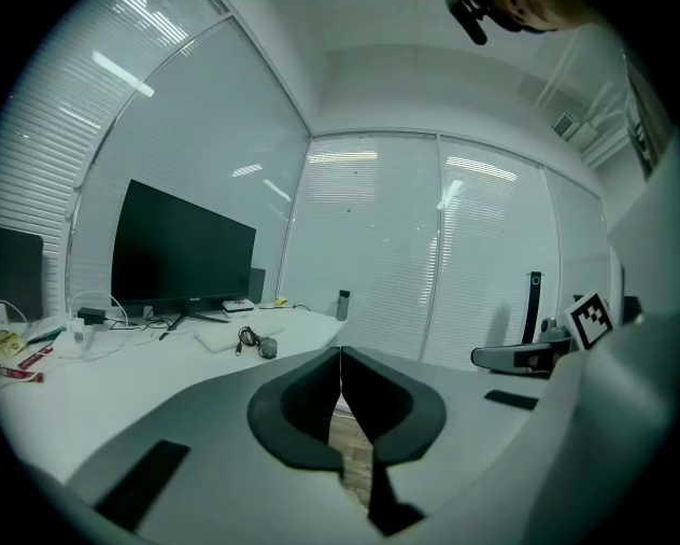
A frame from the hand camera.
Prompt: How much further away from here is the surface at (292, 178) than the surface at (251, 307)?
Response: 16.7 inches

Prompt: Estimate the distance between the camera and the surface at (194, 278).
Response: 19.7 inches

Prompt: 80 inches: is the surface at (438, 201) farther than that from the camera? Write 1 for yes and 0 for no.
Response: 0

Prompt: Can you tell how far the surface at (436, 217) is from the camera?
Response: 40.8 inches

Prompt: Please report the distance between the lens and the surface at (439, 197).
Response: 40.7 inches

Prompt: Distance of the surface at (378, 236) from the lens?
Response: 44.7 inches

